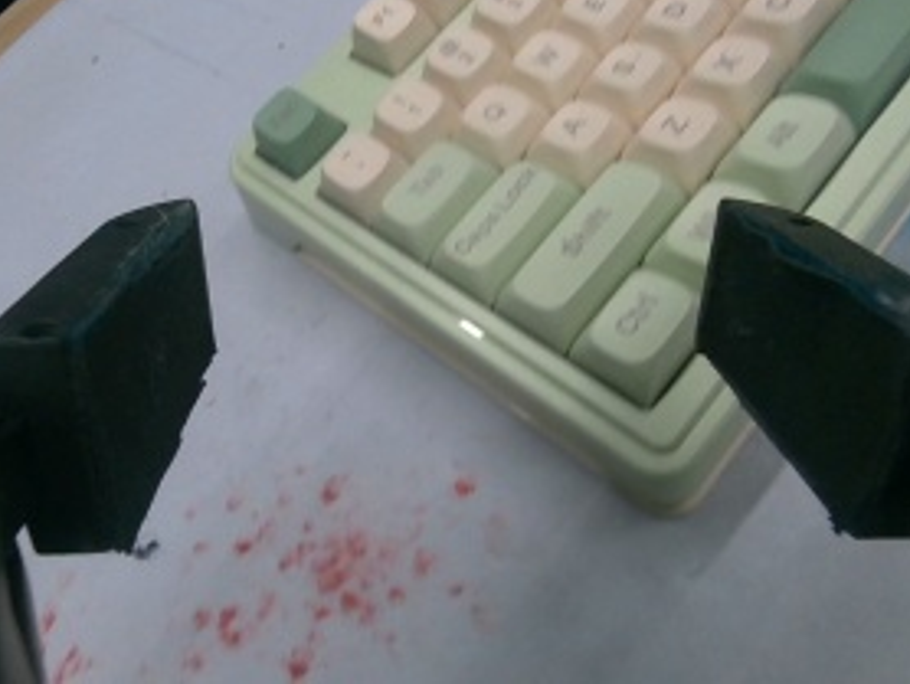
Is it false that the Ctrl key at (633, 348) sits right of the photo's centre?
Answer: No.
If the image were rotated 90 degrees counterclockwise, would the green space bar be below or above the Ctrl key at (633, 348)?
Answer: Above.
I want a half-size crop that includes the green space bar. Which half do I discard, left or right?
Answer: Left.
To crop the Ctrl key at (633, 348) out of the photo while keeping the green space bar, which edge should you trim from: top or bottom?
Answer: Bottom.
